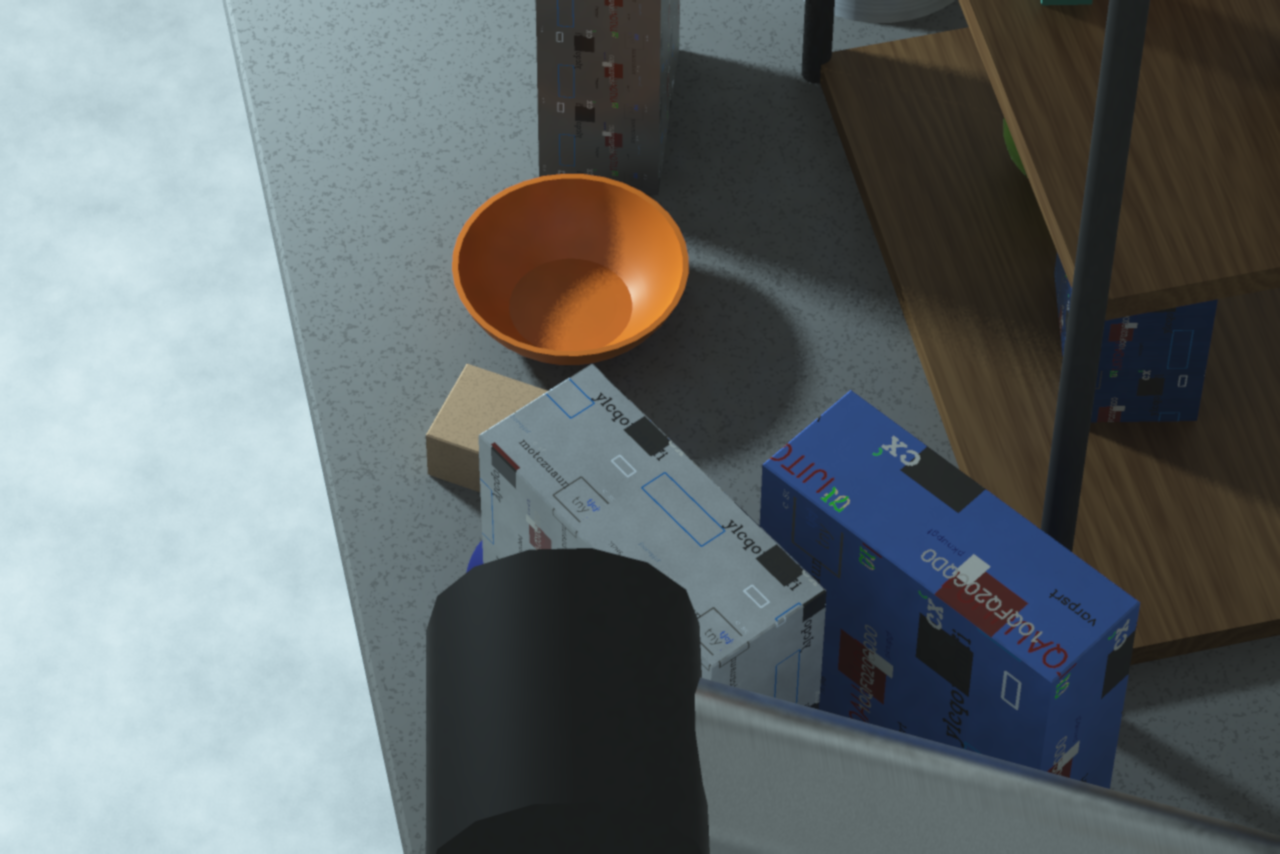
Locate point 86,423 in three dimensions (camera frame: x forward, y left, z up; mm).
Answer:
(3019, 378, 2)

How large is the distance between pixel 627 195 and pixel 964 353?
0.187m

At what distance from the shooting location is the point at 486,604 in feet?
5.418

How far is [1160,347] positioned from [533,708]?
58.2cm

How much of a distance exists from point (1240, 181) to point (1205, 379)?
288mm

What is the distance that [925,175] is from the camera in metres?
2.243

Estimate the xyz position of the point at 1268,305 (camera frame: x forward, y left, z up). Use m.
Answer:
(2.192, -0.311, 0.060)

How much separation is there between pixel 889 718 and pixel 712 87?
18.76 inches

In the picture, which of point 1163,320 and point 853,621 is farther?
point 1163,320

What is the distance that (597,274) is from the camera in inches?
87.19

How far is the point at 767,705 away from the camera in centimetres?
168.4

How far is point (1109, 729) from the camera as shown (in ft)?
6.251

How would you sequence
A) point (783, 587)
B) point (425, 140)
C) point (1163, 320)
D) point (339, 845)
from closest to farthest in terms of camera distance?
1. point (783, 587)
2. point (1163, 320)
3. point (425, 140)
4. point (339, 845)

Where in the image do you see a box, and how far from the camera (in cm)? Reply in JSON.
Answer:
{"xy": [948, 601], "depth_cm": 184.0}

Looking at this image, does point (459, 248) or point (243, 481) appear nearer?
point (459, 248)

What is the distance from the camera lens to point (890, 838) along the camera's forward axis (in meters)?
1.685

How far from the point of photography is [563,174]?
7.254 ft

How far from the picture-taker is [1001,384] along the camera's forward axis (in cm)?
216.1
